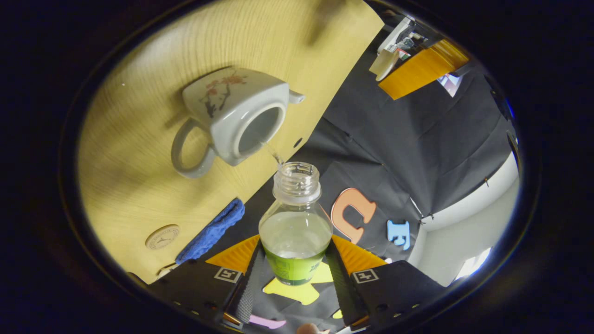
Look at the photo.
Prompt: Please compare the surface at (284, 183) and the surface at (360, 151) and say which is nearer to the camera.
Response: The surface at (284, 183)

Prompt: So which is further, the surface at (370, 258) or the surface at (389, 211)?
Response: The surface at (389, 211)

Prompt: depth from camera for the surface at (312, 224)
Report lengths in centimetres.
Response: Around 10.5 cm

Prompt: How far is the bottle @ (295, 217) from me, looking through this camera, in centimetres?
Response: Around 10.4 cm

Prompt: For the log: distance between the surface at (389, 211) and the surface at (360, 151), in centimetres?
Response: Around 61.1 cm

